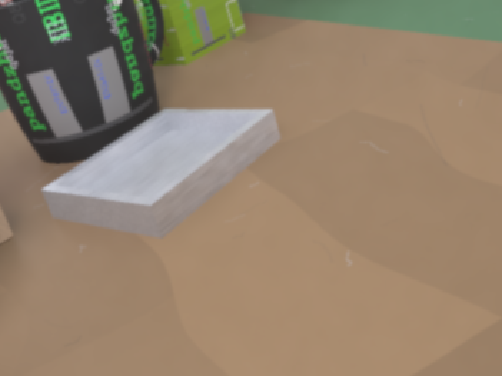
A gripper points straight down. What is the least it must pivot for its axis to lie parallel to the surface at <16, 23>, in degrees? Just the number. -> 0
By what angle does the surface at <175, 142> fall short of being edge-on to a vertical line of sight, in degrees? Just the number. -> 90
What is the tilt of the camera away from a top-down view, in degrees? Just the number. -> 64
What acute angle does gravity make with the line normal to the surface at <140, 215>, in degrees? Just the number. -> 90
